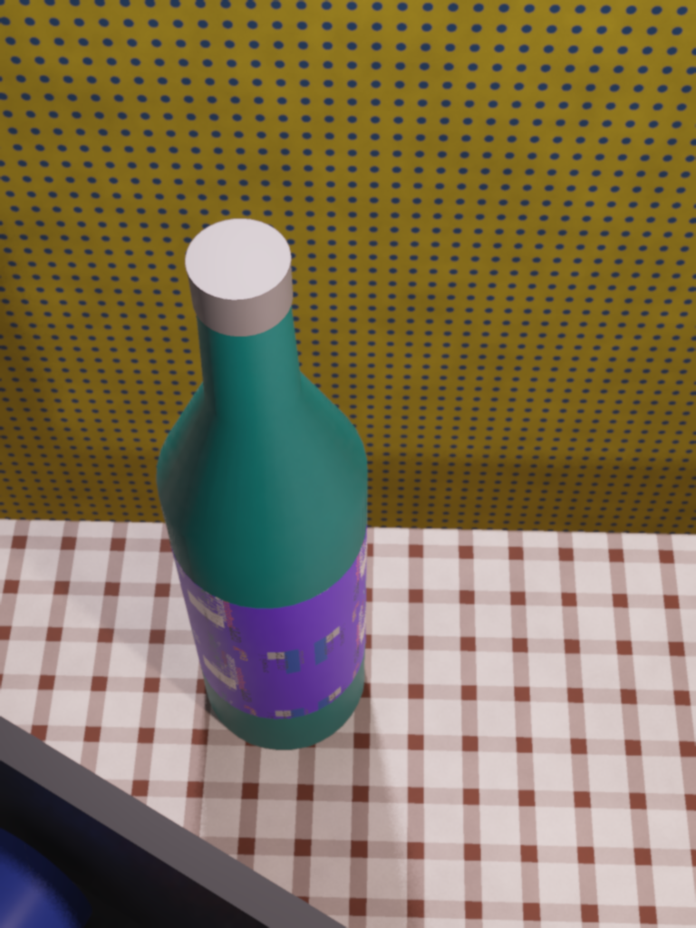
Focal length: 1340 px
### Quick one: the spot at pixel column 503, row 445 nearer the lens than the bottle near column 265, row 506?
no

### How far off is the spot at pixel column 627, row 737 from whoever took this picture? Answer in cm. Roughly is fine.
roughly 62 cm

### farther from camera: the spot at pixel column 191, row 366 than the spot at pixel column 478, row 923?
yes

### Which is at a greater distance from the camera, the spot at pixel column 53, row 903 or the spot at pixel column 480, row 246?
the spot at pixel column 480, row 246

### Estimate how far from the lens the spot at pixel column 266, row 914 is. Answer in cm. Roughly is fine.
roughly 41 cm

